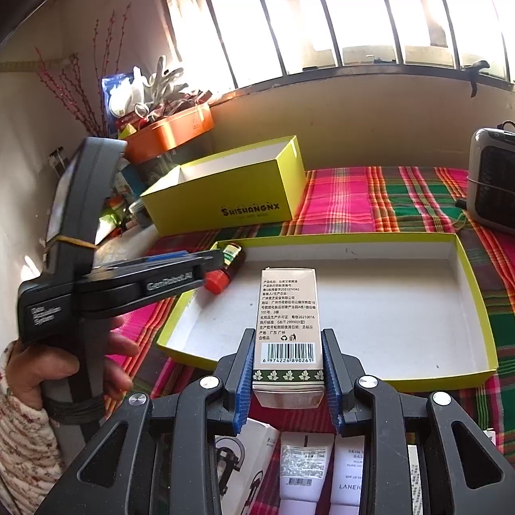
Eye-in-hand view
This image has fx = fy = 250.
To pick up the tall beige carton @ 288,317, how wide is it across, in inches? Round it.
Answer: Something like 1 in.
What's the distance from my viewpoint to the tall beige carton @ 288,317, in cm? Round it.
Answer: Approximately 11 cm.
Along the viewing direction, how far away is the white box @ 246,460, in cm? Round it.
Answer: Roughly 12 cm from the viewpoint.
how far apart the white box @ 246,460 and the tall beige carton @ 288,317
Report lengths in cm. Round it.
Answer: Approximately 10 cm.
